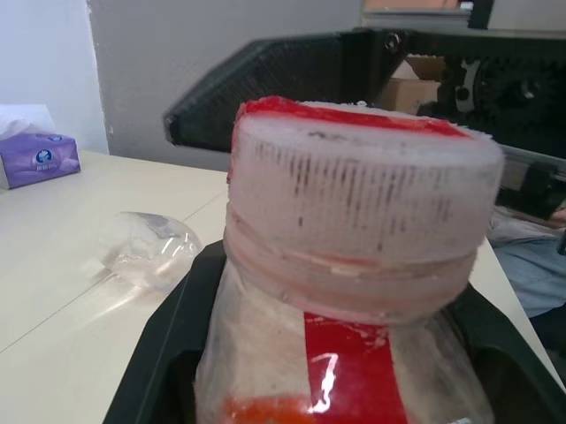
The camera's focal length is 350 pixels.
Find the depth of the tissue pack @ [40, 159].
[A] 26.7 cm
[B] 53.6 cm
[B] 53.6 cm
Find the depth of point [121, 216].
[A] 89.5 cm
[B] 150.2 cm
[C] 31.8 cm
[D] 53.3 cm
[C] 31.8 cm
Find the depth of point [120, 117].
[A] 75.5 cm
[B] 155.8 cm
[A] 75.5 cm
Find the depth of point [463, 314].
[A] 3.1 cm
[B] 4.6 cm
[C] 6.8 cm
[D] 2.0 cm
[C] 6.8 cm
Find the depth of point [98, 287].
[A] 31.6 cm
[B] 264.7 cm
[C] 64.1 cm
[D] 130.3 cm
[A] 31.6 cm
Find the depth of point [456, 67].
[A] 2.6 cm
[B] 4.1 cm
[C] 6.5 cm
[D] 10.2 cm
[D] 10.2 cm
